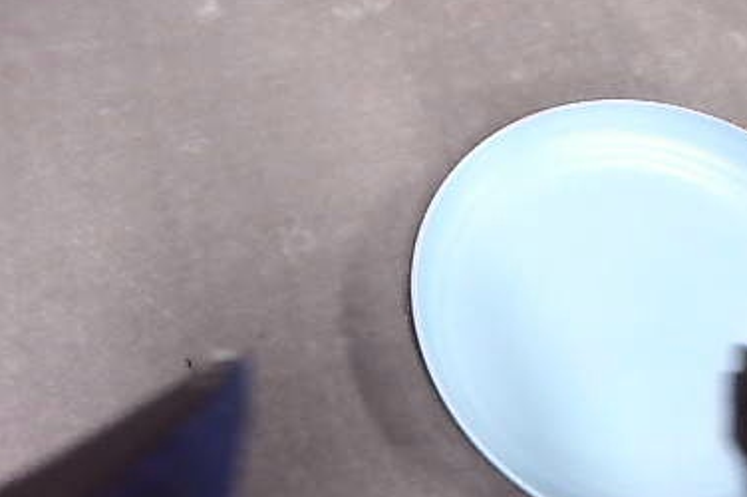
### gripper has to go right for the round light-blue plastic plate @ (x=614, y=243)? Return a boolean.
true

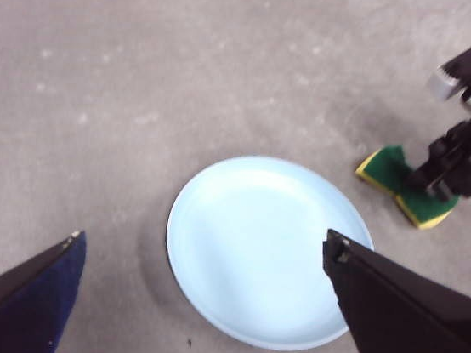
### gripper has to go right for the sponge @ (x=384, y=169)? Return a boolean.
true

